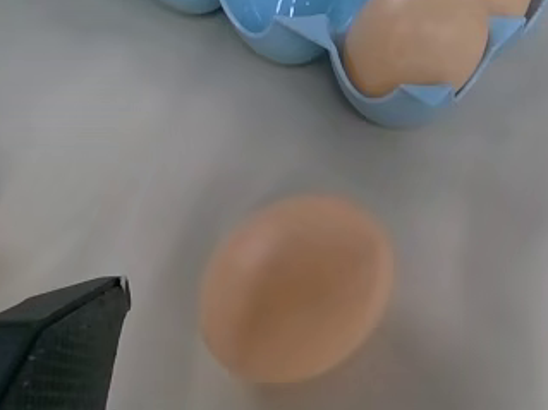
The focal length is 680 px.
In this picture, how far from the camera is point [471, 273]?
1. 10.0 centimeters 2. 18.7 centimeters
2
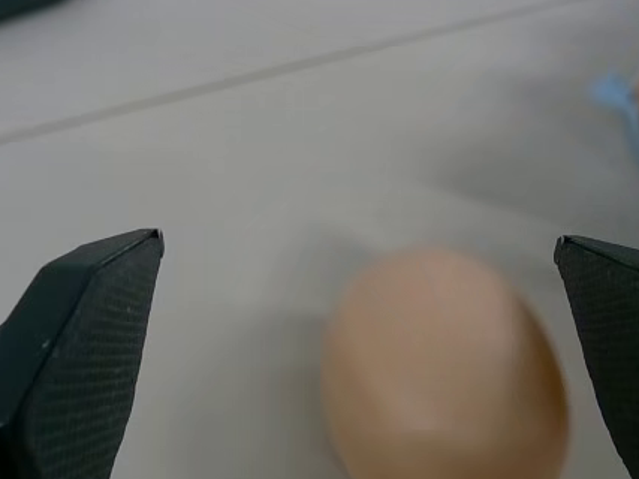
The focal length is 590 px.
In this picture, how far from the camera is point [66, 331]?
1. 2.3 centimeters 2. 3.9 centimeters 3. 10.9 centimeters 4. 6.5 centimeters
4
